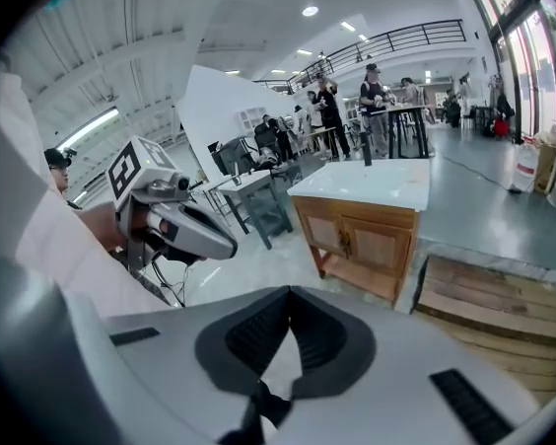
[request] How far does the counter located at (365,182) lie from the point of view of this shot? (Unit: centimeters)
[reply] Roughly 53.7 cm from the viewpoint.
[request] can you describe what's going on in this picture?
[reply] it's a wide fisheye view of a big, bright indoor space with white walls and a railed upper level. a wooden cabinet with a white top stands in the middle, with people and tables further back. on the left, someone in a cap is near another gripper-like device with a black and white marker on it.
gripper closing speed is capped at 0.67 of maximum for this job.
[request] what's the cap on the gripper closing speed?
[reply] 0.67 of maximum
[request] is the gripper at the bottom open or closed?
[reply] closed, or very nearly
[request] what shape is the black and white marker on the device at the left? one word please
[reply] square
